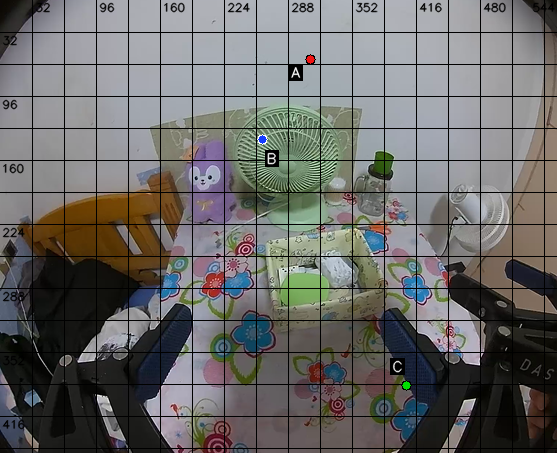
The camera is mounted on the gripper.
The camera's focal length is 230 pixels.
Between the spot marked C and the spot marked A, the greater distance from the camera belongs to the spot marked A.
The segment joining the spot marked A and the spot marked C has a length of 74.6 centimetres.
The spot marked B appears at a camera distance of 39.4 centimetres.
